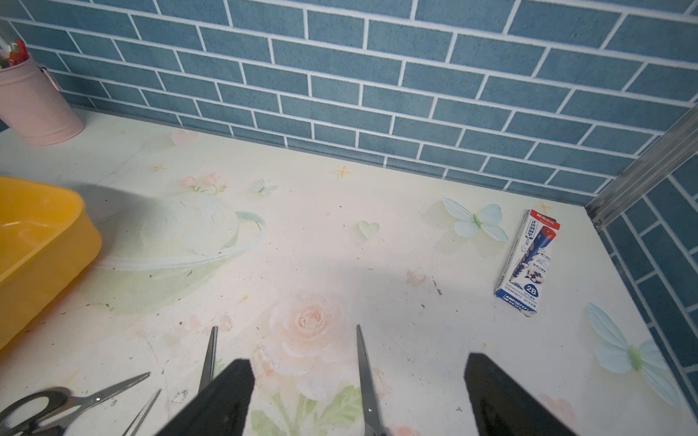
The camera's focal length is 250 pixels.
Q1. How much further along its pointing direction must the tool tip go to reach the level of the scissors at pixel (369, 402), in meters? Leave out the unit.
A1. 0.091

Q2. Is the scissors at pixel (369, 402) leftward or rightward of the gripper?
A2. right

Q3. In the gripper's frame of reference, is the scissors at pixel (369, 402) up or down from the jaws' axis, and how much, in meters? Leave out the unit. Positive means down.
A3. 0.181

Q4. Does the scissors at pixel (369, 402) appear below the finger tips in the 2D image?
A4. yes

